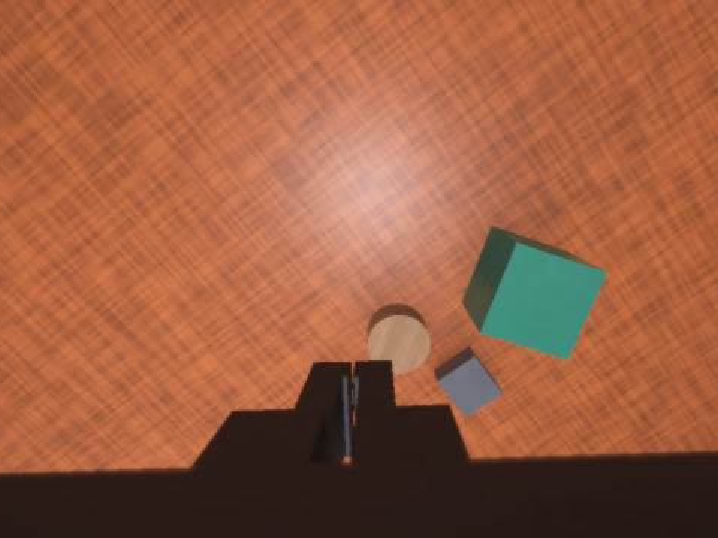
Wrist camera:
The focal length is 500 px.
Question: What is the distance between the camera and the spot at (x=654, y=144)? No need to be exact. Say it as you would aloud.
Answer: two hundred eighty-one millimetres

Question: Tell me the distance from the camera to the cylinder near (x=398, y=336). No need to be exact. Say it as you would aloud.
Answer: two hundred ninety millimetres

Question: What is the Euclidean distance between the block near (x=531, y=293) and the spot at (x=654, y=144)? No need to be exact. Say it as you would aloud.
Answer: one hundred twenty-one millimetres

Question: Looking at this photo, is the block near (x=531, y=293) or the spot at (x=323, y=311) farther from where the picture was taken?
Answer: the spot at (x=323, y=311)

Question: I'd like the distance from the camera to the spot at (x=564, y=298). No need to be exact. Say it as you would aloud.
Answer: two hundred fifty-two millimetres

